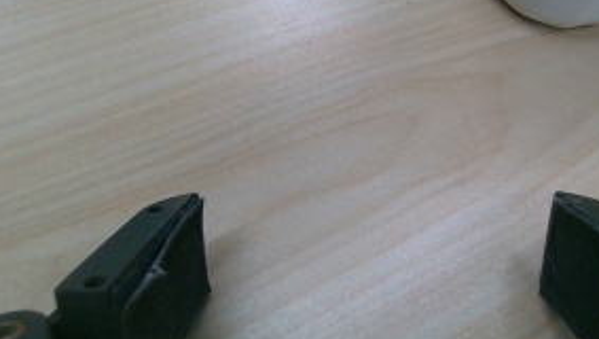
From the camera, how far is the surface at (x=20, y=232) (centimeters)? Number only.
11.4
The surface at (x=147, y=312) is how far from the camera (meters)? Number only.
0.069
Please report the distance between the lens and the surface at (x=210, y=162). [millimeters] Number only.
122
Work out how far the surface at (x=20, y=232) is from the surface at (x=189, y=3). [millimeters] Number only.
86
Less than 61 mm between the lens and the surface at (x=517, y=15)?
No
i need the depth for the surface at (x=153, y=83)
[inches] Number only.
5.4
